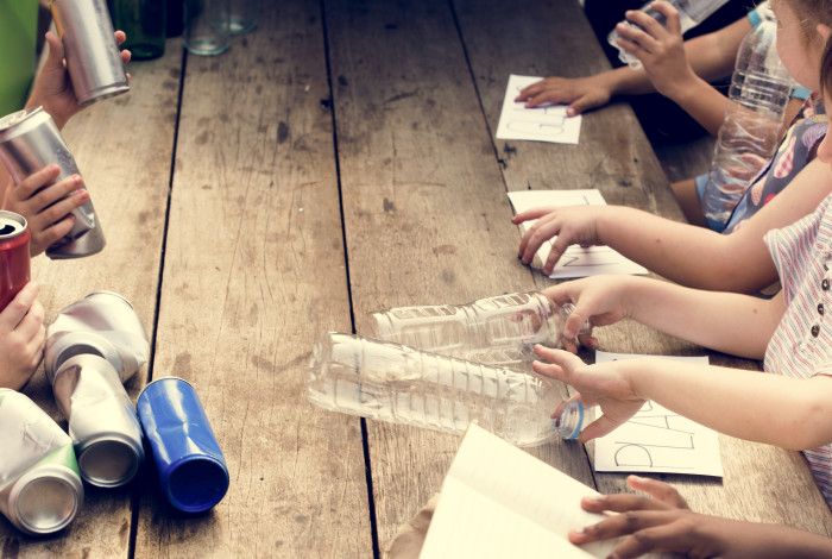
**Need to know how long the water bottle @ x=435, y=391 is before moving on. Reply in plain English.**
The longest visible dimension of the water bottle @ x=435, y=391 is 25 cm.

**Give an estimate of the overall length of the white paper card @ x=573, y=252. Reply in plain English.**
Measured along its longest side, the white paper card @ x=573, y=252 is about 17 cm.

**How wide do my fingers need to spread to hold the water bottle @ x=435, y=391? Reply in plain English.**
The real width of the water bottle @ x=435, y=391 is roughly 7 cm.

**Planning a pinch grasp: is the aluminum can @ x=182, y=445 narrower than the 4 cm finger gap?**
nope

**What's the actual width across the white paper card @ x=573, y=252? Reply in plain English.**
The physical width of the white paper card @ x=573, y=252 comes out to 10 cm.

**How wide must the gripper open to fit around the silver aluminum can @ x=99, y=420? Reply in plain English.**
Edge to edge, the silver aluminum can @ x=99, y=420 spans 6 cm.

